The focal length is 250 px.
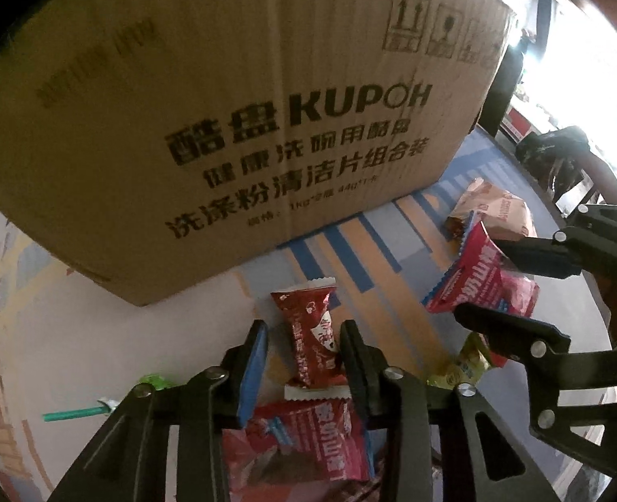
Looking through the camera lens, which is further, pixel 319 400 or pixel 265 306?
pixel 265 306

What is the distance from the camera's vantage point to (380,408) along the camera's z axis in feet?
0.21

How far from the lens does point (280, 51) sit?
4.9 cm

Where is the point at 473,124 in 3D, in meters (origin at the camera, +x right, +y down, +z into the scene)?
(0.103, -0.080, 0.116)

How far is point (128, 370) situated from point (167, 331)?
4.1cm

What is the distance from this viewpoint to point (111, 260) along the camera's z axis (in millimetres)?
80

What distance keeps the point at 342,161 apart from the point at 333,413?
0.11 m

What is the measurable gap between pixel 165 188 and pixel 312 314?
0.08 meters

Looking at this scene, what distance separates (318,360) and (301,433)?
0.04 meters

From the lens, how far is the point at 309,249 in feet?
0.49

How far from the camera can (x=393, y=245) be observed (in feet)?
0.50

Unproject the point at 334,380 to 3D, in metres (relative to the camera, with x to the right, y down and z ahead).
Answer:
(0.012, 0.058, 0.101)

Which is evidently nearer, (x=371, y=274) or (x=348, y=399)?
(x=348, y=399)

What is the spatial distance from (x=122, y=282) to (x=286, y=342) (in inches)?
3.54

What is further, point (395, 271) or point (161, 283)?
point (395, 271)

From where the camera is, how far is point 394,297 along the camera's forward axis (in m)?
0.14

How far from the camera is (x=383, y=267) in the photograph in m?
0.14

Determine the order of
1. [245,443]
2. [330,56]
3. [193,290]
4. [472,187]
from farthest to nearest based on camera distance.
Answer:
1. [472,187]
2. [193,290]
3. [245,443]
4. [330,56]

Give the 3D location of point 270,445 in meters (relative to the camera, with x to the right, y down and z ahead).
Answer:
(-0.017, 0.088, 0.088)

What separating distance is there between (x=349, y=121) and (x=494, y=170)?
8.39 inches

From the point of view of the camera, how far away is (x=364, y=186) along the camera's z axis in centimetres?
12.9

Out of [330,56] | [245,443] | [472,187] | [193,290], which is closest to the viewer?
[330,56]

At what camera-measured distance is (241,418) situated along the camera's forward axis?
2.42 inches
